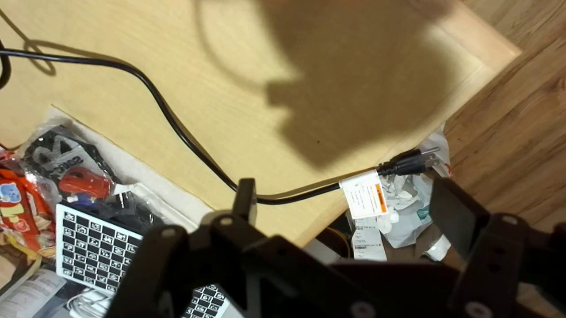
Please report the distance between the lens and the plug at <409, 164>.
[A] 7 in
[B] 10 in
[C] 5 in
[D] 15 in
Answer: [D]
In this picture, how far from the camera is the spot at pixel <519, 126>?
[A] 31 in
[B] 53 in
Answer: [B]
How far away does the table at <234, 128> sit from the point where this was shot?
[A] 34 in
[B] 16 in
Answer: [B]
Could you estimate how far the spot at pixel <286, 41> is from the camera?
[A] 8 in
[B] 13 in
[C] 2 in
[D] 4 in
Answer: [B]
